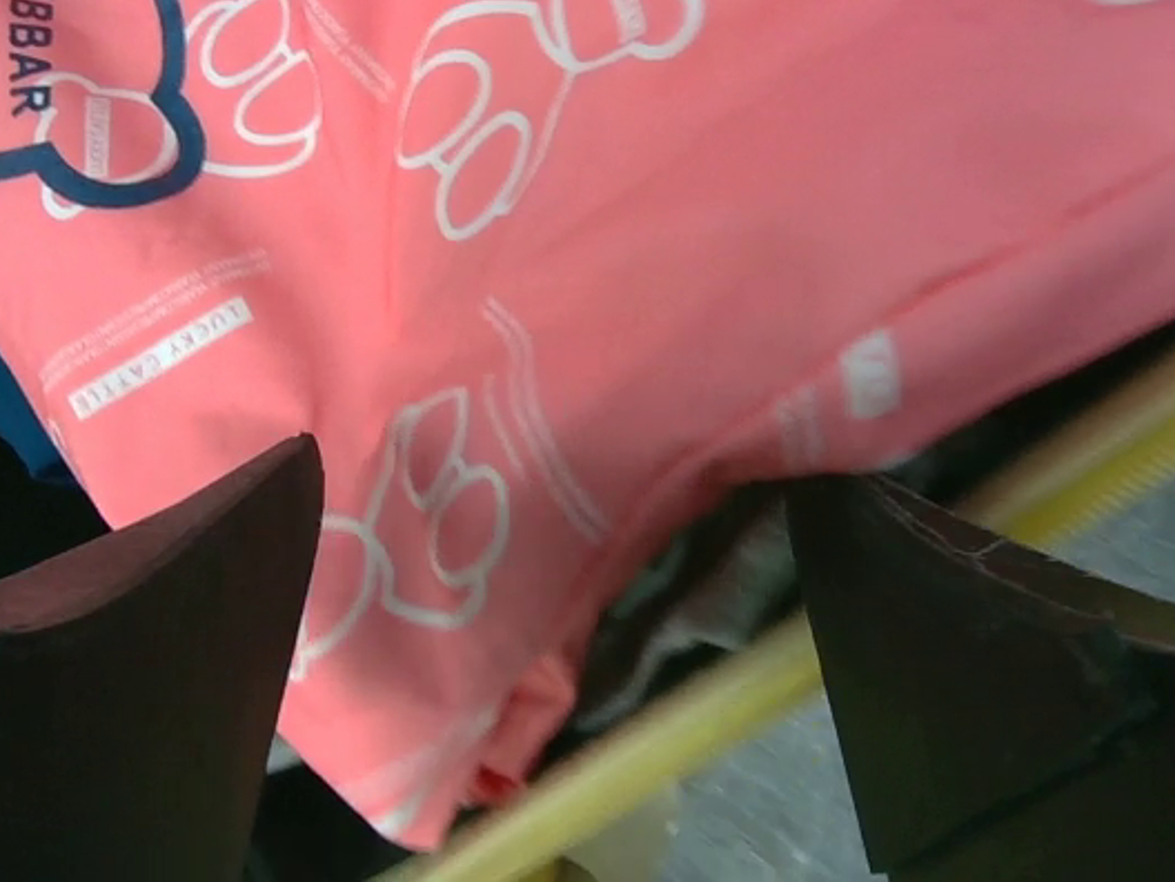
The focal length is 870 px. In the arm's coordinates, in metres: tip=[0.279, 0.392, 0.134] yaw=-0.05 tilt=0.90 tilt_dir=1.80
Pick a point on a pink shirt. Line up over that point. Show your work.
Pink shirt: pixel (595, 168)
Going straight down, the gripper lands at: (552, 448)
Error right in the image ≈ 0.010 m
Error up in the image ≈ 0.046 m
Image right, in the arm's axes = (cos(yaw), sin(yaw)) = (cos(-0.05), sin(-0.05)) = (0.999, -0.050)
Image up, in the arm's axes = (-sin(yaw), cos(yaw)) = (0.050, 0.999)
Move = error right × image right + error up × image up = 0.010 × (0.999, -0.050) + 0.046 × (0.050, 0.999) = (0.012, 0.045) m
New position = tip + move = (0.279, 0.392) + (0.012, 0.045) = (0.291, 0.437) m
Length of the move = √(0.012² + 0.045²) = 0.047 m
Already lined up (within 0.02 m)? 0.047 ≥ 0.02, so no
